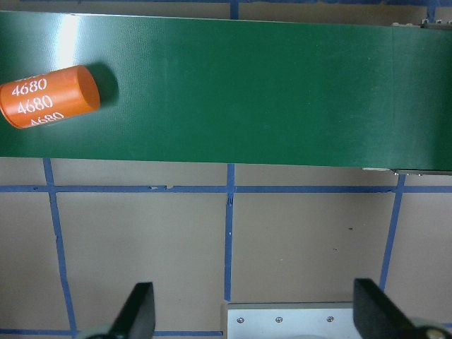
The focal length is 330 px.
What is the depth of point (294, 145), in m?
0.361
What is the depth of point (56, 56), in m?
0.336
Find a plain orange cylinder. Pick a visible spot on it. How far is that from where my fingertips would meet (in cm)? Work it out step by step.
Where the fingertips would meet: pixel (251, 287), depth ≈ 16.0 cm
Plain orange cylinder: pixel (57, 95), depth ≈ 31.1 cm
Ahead = object depth - fingertip depth = 31.1 - 16.0 = 15.1 cm
Right of the fingertips ≈ -17.3 cm
Down from the fingertips ≈ -12.8 cm
Straight-line distance = √(ahead² + right² + down²) = √(15.1² + (-17.3)² + (-12.8)²) = 26.3 cm
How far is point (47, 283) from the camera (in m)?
0.495
